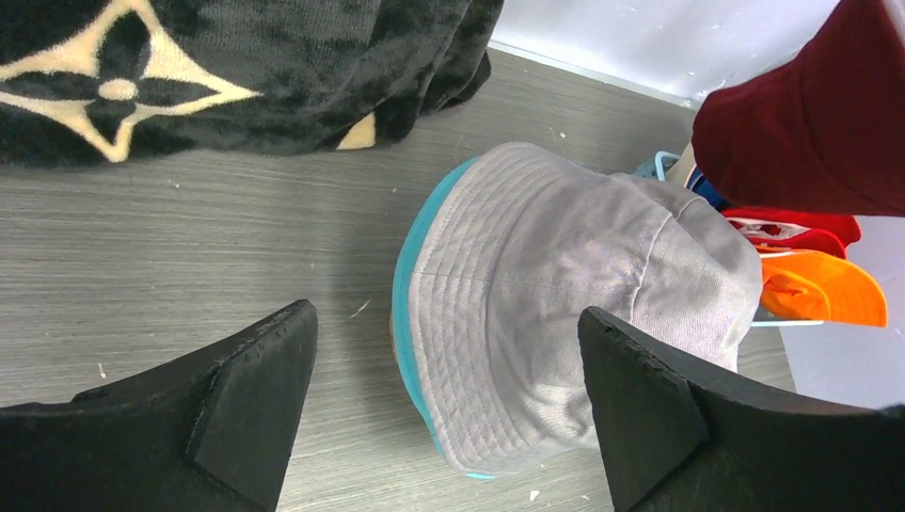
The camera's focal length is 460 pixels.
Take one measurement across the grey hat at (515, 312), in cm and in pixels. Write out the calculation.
Real size ≈ 21.1 cm
Edges: (403, 370), (715, 211)
Size in the image = √((715 - 403)² + (370 - 211)²) = 350 px
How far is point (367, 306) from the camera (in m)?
0.41
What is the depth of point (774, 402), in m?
0.07
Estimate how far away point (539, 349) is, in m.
0.24
